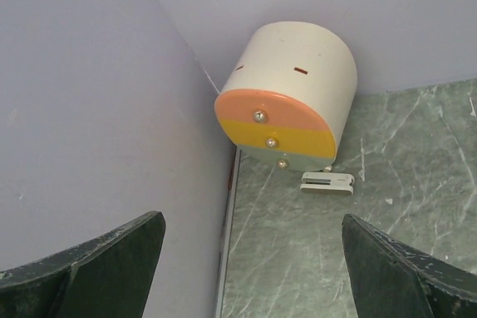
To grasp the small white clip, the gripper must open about 4.2 cm.
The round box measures 22.3 cm across.
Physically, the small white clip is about 10.1 cm in length.
